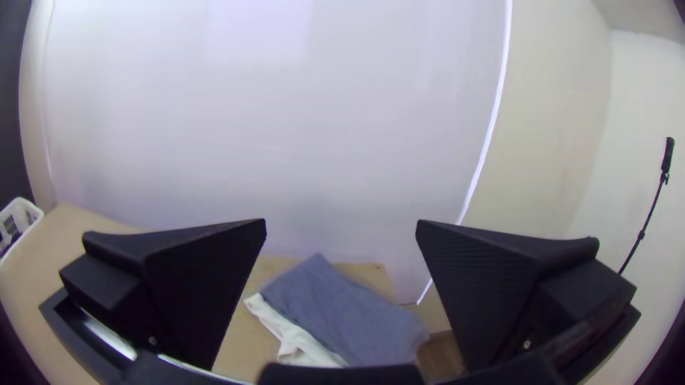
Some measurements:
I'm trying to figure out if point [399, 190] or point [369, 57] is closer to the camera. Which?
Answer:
point [369, 57]
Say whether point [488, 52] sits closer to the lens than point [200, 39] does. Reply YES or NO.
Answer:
NO.
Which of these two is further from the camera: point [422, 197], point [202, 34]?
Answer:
point [422, 197]
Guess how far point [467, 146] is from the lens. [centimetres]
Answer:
68.1
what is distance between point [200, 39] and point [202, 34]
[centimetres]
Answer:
1.4
